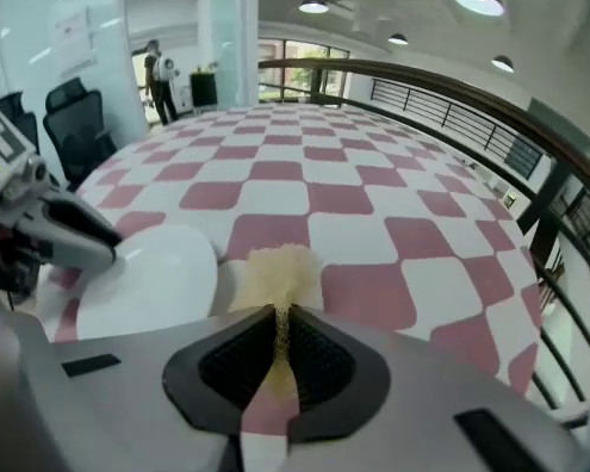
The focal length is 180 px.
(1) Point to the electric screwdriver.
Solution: I can't spot any electric screwdriver.
